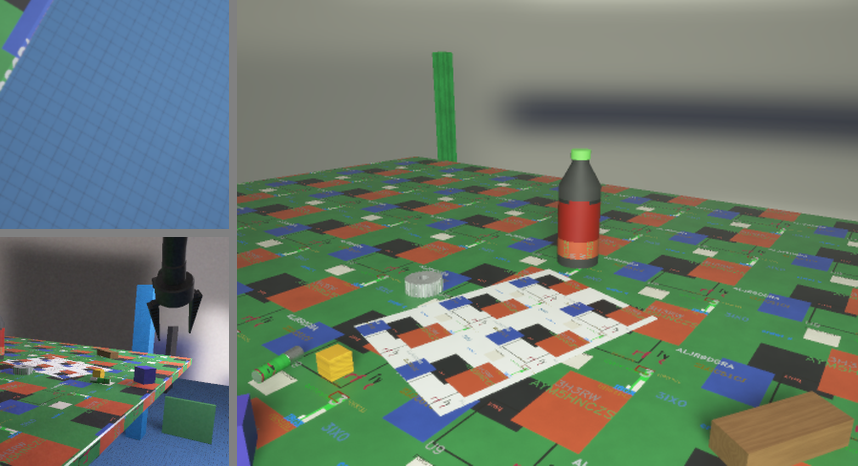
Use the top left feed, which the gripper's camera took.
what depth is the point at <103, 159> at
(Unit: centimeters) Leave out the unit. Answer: 132.6
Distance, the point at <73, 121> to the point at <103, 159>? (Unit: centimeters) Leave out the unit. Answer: 11.3
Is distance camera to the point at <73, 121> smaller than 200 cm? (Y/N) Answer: Y
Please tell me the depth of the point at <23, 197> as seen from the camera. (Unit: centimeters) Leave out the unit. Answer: 121.1
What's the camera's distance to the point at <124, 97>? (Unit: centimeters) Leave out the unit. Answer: 141.1
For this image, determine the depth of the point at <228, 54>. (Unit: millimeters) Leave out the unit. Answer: 1602
